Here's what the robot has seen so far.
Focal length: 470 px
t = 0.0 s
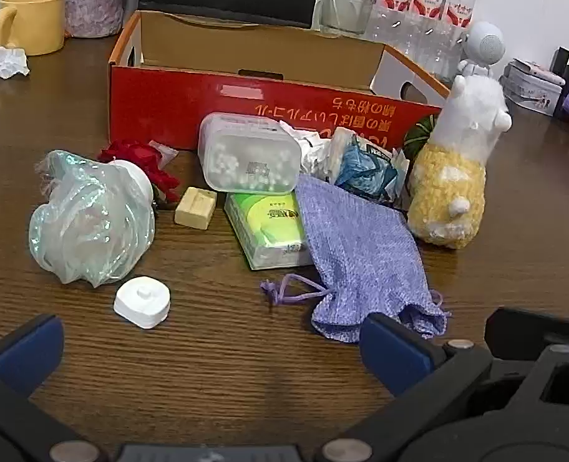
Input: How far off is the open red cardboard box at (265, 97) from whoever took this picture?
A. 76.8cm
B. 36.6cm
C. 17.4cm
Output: B
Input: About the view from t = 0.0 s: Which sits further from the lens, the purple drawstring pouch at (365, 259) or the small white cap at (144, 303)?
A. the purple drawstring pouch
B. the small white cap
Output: A
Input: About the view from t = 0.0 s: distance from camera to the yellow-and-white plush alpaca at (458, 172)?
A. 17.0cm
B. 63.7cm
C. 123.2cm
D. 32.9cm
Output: D
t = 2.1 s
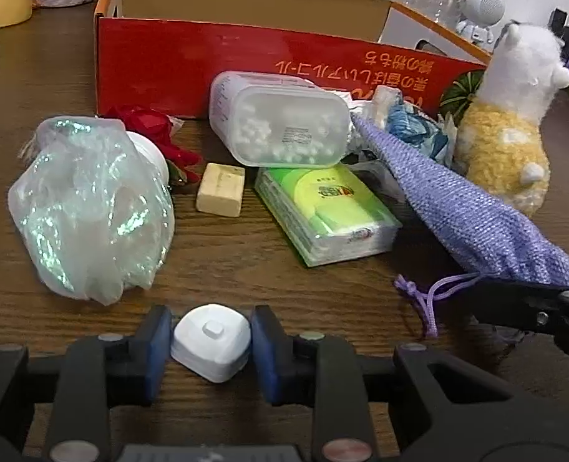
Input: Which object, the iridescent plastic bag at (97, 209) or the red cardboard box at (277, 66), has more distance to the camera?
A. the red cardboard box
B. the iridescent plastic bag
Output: A
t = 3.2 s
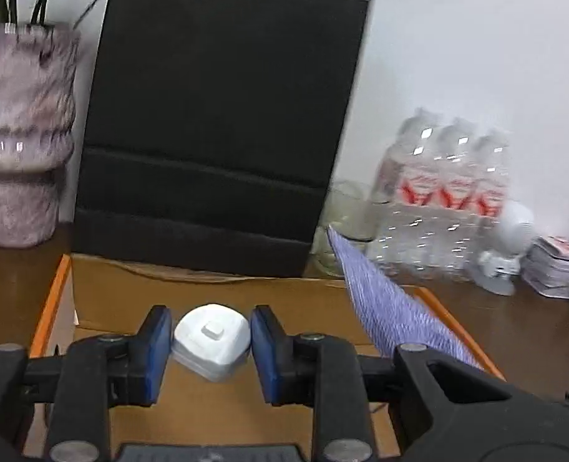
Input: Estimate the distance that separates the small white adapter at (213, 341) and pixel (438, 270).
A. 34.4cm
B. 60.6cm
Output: B
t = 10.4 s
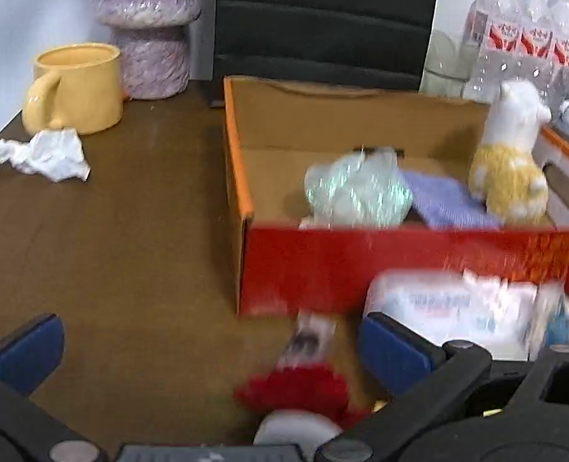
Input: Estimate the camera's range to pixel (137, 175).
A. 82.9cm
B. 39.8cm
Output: B
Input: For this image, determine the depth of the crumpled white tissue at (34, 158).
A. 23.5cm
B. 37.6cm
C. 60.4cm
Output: B
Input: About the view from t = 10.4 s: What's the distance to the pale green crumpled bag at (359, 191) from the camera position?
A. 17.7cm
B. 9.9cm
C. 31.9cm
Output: C
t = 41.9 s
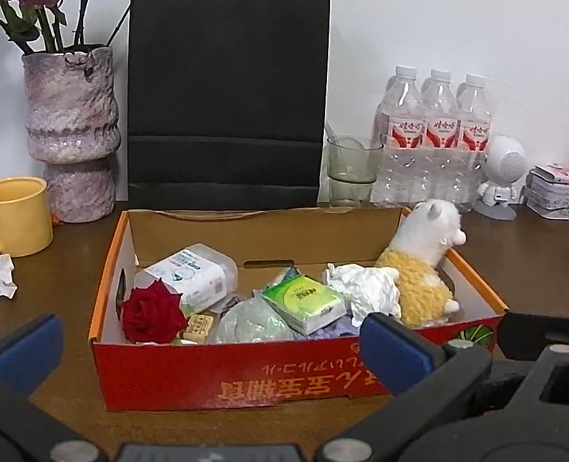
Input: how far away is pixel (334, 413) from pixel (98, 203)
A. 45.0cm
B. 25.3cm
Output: A
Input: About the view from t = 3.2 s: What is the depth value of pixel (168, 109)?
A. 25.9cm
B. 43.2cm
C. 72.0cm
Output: B
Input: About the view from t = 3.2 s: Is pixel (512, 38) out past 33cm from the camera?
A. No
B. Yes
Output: B
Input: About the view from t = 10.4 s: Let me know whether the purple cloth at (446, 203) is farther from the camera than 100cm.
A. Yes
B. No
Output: B
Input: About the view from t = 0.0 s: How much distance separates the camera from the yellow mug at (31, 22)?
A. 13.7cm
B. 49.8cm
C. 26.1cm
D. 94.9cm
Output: B
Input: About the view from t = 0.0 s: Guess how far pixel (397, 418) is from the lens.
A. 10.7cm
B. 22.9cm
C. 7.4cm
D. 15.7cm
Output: C
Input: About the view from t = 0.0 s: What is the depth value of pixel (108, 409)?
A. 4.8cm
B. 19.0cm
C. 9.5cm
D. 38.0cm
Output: B
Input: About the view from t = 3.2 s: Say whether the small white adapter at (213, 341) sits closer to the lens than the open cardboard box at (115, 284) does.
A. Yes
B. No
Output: A
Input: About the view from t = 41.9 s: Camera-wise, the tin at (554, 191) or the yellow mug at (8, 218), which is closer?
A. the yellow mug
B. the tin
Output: A
